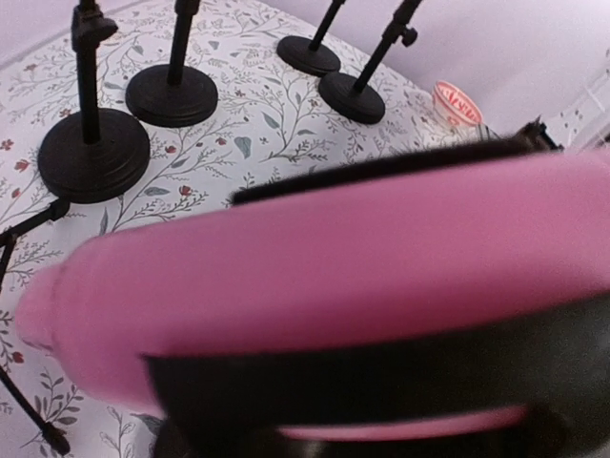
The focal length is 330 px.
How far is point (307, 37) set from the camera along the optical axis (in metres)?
0.565

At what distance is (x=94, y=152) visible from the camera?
24.2 centimetres

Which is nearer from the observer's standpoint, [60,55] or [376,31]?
[60,55]

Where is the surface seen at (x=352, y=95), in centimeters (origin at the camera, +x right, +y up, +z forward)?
(7.5, 19.1, 45.5)

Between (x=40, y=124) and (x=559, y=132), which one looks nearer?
(x=40, y=124)

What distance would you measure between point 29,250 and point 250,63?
38.0 cm

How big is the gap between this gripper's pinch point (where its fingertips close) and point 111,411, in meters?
0.162

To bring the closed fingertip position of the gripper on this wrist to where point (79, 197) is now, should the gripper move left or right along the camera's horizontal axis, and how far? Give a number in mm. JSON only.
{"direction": "left", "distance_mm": 187}

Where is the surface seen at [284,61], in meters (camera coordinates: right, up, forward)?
(-0.028, 0.259, 0.474)

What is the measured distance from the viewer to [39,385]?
15.1 centimetres

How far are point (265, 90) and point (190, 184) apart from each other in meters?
0.197

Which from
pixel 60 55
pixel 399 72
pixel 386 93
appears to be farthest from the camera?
pixel 399 72

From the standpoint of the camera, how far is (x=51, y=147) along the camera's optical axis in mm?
229

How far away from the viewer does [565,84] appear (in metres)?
0.533

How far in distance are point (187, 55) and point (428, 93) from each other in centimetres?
50.2

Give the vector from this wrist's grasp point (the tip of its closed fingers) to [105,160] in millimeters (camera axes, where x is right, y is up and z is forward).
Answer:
(-172, 108, 151)

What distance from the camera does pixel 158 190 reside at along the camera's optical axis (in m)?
0.271

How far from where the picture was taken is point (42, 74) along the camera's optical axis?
11.23 inches

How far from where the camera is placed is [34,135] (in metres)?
0.245

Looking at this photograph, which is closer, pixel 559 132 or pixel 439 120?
pixel 559 132

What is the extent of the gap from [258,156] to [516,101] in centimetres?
65.8

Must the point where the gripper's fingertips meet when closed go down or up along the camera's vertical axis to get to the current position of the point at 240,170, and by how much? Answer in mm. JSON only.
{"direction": "up", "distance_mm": 106}

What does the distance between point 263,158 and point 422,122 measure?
34.3 cm

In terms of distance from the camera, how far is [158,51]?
38.2 centimetres

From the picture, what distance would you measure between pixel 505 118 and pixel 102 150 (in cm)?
81.2

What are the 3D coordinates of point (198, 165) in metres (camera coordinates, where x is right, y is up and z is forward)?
(-0.100, 0.057, 0.302)

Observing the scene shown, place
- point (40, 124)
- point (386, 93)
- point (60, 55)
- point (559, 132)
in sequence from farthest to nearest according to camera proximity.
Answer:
point (386, 93), point (559, 132), point (60, 55), point (40, 124)
